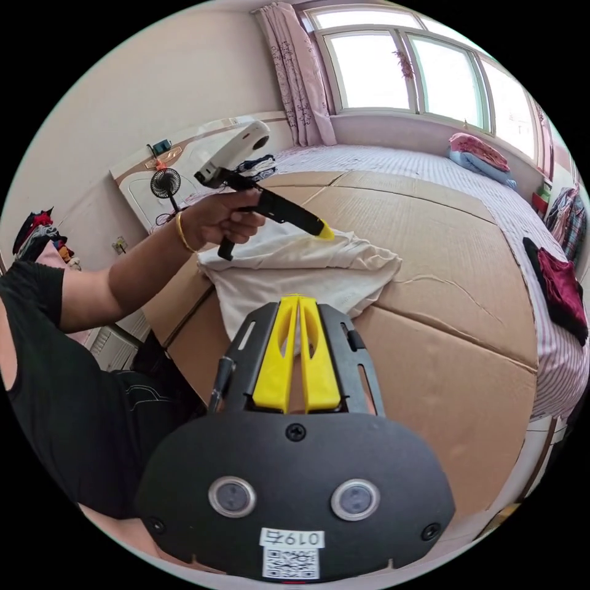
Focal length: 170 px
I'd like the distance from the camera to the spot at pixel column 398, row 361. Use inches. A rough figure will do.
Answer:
10 inches
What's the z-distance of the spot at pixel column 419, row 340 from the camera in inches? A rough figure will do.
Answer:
11 inches
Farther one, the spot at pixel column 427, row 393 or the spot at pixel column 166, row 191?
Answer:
the spot at pixel column 166, row 191
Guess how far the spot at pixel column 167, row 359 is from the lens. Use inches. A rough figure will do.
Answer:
17 inches
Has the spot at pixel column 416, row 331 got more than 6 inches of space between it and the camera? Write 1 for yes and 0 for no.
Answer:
1
